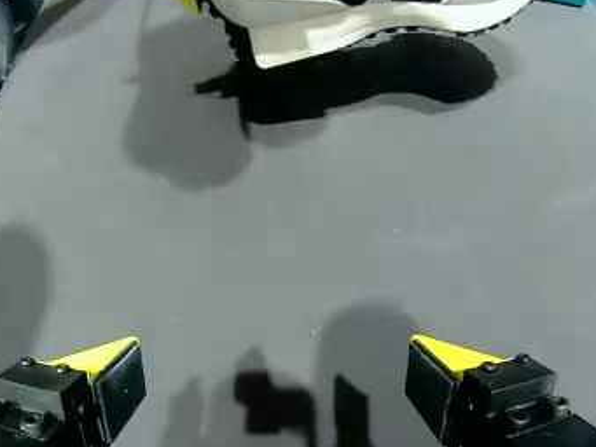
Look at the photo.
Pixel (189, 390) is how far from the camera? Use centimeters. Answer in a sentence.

The camera is separated from pixel (189, 390) by 22.2 centimeters.

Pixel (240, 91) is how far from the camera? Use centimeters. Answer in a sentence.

The camera is separated from pixel (240, 91) by 32.5 centimeters.

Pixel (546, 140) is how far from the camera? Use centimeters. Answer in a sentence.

The camera is separated from pixel (546, 140) by 29.8 centimeters.

